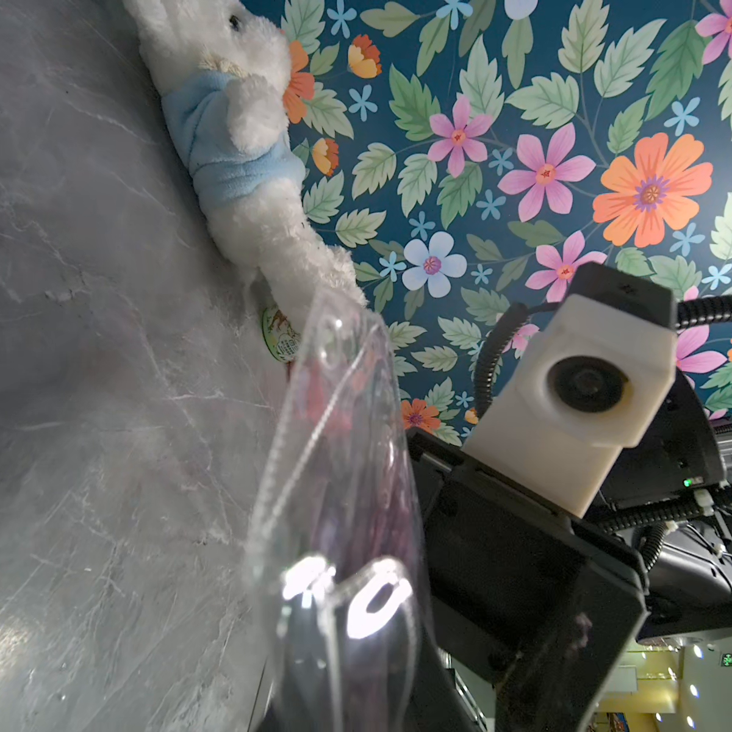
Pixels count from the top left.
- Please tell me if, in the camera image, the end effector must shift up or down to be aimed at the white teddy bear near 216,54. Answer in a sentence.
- For the fingers to point right at the white teddy bear near 216,54, the wrist-cam view says move up.
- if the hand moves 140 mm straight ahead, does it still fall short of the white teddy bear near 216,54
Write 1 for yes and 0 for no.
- 1
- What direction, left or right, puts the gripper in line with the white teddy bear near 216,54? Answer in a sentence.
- Aligning the TCP with the white teddy bear near 216,54 requires a shift to the left.
